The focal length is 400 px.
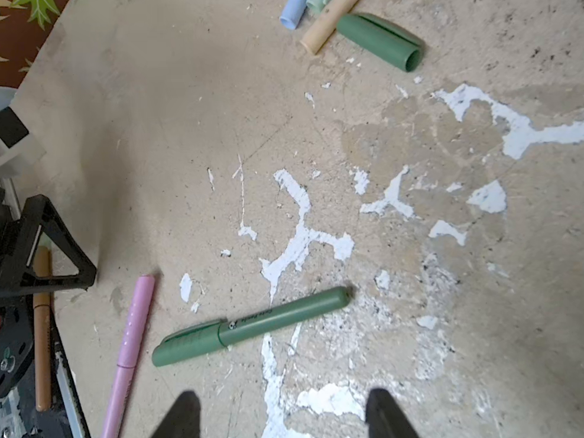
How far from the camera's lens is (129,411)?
276mm

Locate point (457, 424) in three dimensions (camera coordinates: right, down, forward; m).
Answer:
(0.067, 0.078, 0.172)

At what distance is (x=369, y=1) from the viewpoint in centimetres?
23.9

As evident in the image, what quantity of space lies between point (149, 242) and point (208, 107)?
0.349ft

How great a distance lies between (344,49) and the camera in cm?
24.2

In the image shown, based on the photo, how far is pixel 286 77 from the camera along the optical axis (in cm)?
26.4

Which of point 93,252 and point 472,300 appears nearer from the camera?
point 472,300

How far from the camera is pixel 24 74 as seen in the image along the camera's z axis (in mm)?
563

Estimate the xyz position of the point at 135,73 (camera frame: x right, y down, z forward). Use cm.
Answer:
(-15.0, -13.1, 36.8)

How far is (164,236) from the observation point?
0.295 meters

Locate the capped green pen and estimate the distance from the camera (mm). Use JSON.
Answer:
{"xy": [251, 325], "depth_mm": 222}

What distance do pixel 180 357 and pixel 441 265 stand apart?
6.36 inches

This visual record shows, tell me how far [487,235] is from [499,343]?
0.041m

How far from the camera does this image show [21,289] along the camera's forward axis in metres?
0.254

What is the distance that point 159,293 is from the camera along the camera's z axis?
28.4 cm

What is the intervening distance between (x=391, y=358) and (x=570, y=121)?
0.406 ft

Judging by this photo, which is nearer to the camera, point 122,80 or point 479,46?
point 479,46

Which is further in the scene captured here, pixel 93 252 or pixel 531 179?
pixel 93 252
